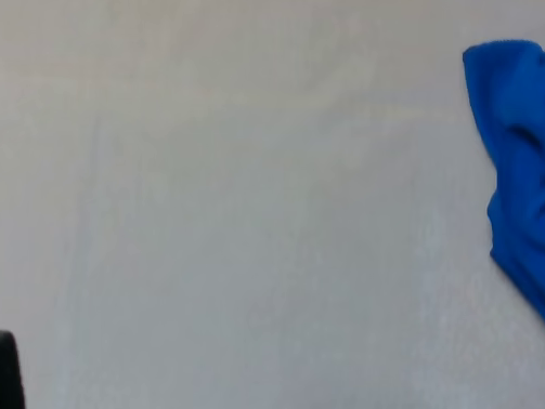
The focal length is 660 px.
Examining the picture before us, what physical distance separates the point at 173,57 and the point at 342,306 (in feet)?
0.58

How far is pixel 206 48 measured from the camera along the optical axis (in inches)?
15.53

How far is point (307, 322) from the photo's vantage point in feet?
1.22

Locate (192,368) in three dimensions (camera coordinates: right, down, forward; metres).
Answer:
(-0.045, 0.092, 0.367)

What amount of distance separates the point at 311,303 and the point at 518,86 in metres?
0.16

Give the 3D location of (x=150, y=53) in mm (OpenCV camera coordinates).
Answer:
(-73, -90, 394)

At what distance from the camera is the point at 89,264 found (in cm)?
37.6

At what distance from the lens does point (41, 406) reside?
365 millimetres

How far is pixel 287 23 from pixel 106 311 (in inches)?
7.85

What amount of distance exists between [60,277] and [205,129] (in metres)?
0.12

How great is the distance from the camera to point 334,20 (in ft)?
1.30

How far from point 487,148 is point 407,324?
0.11 metres

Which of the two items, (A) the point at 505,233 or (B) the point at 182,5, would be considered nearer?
(A) the point at 505,233

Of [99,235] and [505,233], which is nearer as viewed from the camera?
[505,233]

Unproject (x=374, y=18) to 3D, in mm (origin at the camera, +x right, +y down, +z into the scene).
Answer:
(61, -111, 396)

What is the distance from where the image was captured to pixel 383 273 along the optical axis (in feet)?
1.23

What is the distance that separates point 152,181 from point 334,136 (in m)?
0.11

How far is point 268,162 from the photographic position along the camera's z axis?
1.260 feet

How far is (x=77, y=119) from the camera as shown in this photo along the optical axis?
1.275ft

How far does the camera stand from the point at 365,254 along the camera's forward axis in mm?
376

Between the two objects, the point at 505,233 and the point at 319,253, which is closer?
the point at 505,233
